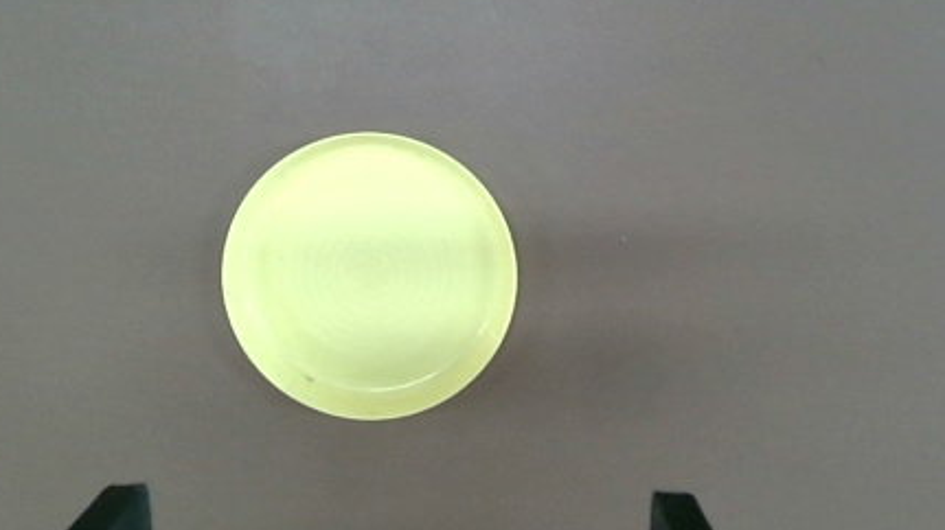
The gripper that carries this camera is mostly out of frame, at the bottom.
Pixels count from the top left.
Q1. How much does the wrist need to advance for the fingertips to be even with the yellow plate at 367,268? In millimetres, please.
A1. 385

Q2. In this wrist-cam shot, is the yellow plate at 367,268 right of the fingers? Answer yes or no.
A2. no

